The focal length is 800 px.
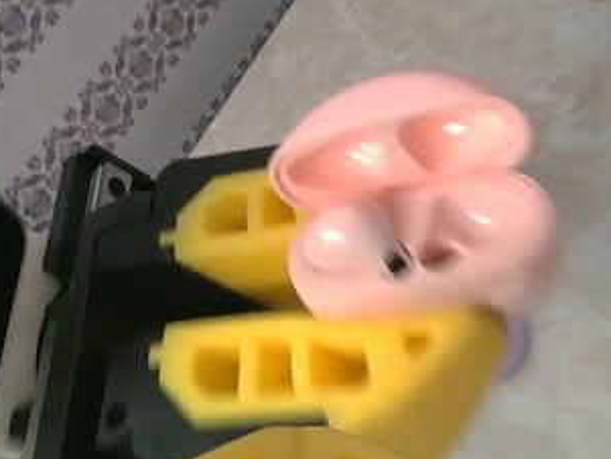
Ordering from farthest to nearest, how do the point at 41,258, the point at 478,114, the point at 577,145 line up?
the point at 577,145
the point at 41,258
the point at 478,114

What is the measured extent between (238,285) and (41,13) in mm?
656

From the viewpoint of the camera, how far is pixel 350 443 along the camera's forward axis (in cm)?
8.7

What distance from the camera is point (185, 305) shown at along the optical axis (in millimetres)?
180

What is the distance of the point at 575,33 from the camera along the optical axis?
612 millimetres

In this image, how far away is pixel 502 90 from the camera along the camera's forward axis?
0.62m

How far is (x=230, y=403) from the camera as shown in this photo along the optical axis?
14.7cm

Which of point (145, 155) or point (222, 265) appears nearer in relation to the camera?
point (222, 265)

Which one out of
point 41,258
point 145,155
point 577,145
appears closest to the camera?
point 41,258

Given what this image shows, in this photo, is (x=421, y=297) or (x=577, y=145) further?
(x=577, y=145)

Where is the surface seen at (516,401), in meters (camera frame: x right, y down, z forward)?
(0.125, 0.101, 0.483)

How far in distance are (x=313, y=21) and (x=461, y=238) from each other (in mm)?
710

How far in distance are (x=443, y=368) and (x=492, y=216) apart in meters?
0.03

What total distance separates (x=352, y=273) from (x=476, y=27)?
0.58 m

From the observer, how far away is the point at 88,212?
7.73 inches

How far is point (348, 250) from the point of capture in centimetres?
14.2

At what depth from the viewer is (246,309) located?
178 millimetres

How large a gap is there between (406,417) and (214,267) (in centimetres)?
5.1

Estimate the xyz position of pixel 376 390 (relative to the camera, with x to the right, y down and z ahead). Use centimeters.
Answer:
(1.2, 2.8, 14.1)

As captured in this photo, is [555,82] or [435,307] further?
[555,82]

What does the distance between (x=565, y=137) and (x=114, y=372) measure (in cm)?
47.0

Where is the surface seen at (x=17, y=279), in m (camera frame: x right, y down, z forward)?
(-0.056, 0.010, 0.156)

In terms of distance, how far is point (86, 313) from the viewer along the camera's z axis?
0.553 ft
